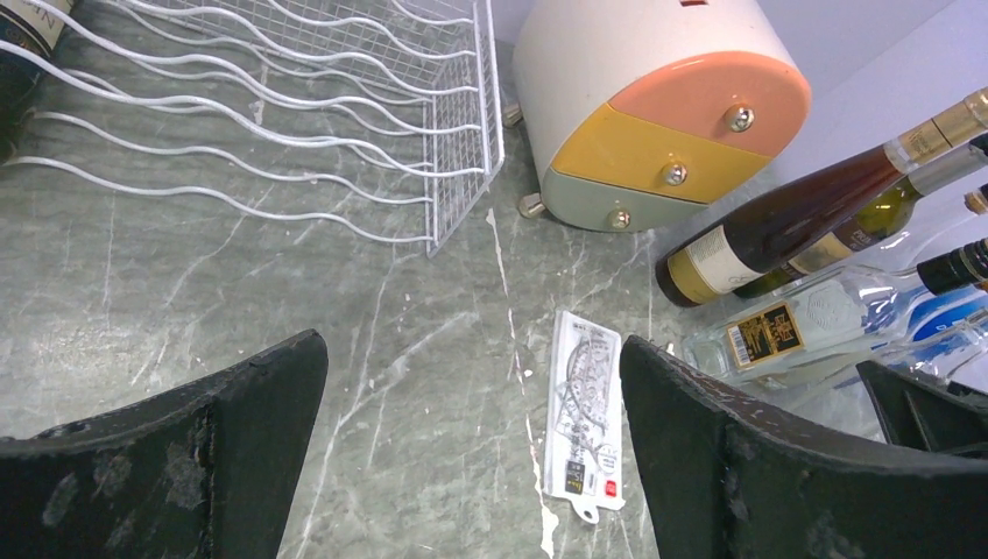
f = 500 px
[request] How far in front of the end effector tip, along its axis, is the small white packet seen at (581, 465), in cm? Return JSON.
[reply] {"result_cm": 7}
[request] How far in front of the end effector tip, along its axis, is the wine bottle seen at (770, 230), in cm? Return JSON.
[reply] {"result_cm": 27}
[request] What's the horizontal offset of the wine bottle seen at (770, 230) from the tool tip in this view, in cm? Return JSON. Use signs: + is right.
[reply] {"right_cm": 28}
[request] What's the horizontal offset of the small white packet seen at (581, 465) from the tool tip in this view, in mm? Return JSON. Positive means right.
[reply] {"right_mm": 84}
